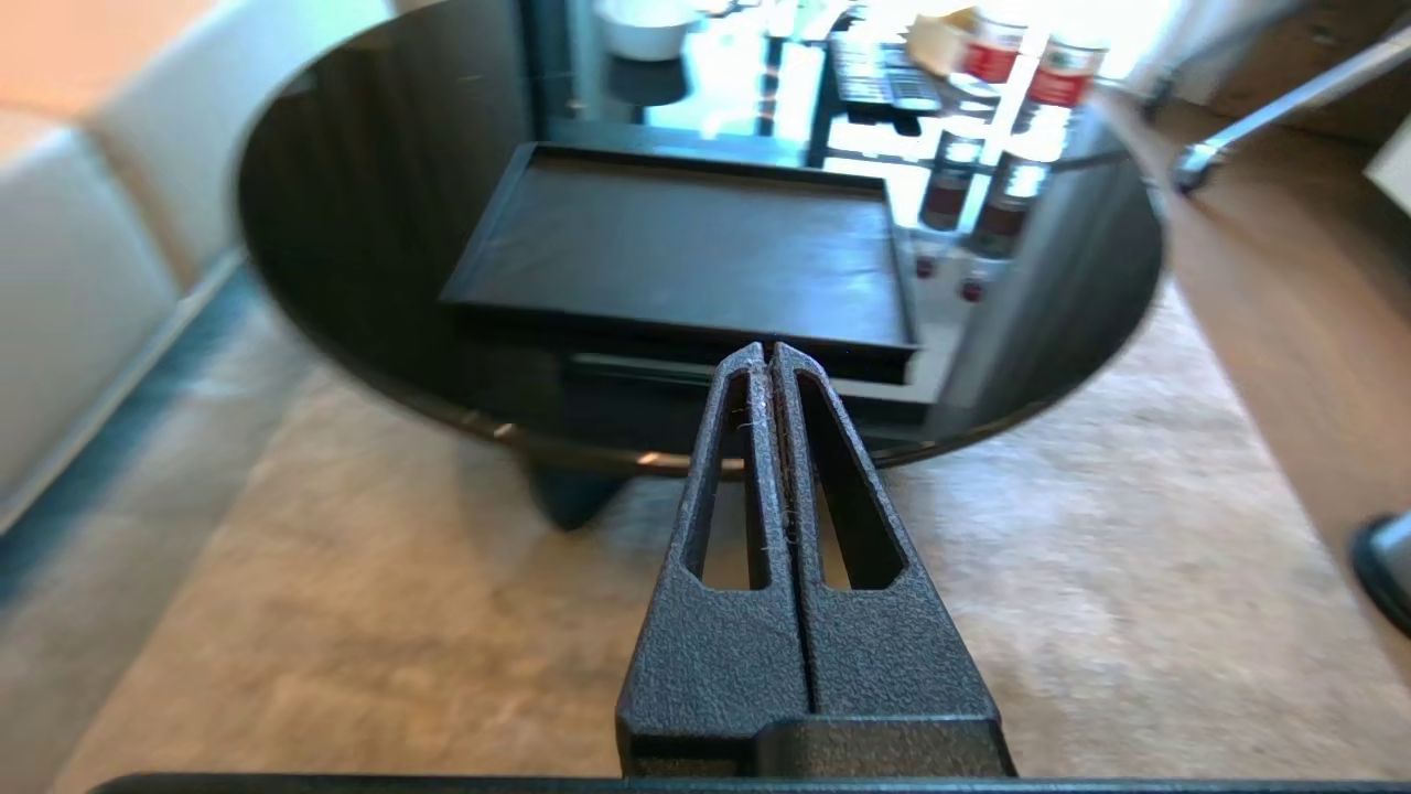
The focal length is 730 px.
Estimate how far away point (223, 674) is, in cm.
79.3
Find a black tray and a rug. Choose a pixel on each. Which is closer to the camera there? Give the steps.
Black tray: pixel (658, 257), depth ≈ 60.0 cm
Rug: pixel (394, 635), depth ≈ 83.1 cm
Depths: 60.0 < 83.1
Closer: black tray
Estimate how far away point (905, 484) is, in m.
1.01
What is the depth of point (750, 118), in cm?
79.1
